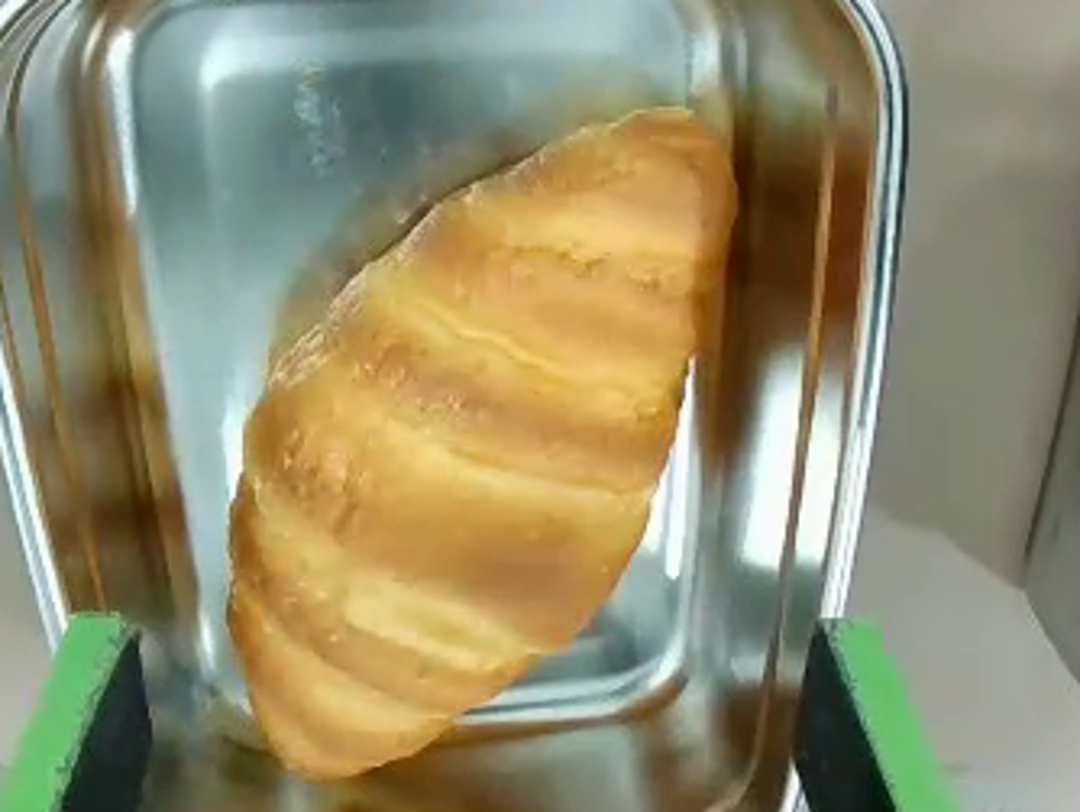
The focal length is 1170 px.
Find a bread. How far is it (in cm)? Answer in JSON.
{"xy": [457, 444], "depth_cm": 17.9}
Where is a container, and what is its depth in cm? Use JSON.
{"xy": [205, 114], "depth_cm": 19.5}
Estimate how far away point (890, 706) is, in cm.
11.2
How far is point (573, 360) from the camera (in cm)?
18.1
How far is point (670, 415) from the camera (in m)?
0.19
